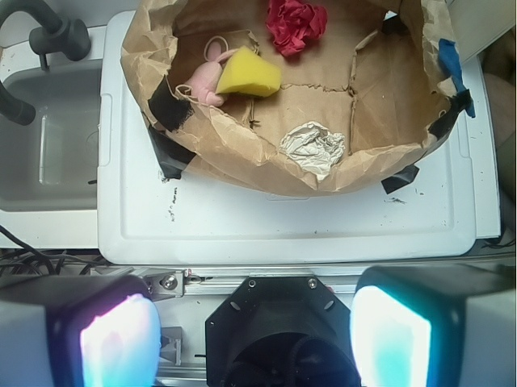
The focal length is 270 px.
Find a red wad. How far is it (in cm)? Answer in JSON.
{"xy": [296, 22], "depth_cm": 24.7}
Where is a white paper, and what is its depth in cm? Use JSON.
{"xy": [314, 147], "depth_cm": 23.6}
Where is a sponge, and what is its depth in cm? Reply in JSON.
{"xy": [249, 72], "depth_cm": 23.7}
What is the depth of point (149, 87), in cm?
17.1
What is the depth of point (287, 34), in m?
0.258
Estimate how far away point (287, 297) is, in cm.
23.0
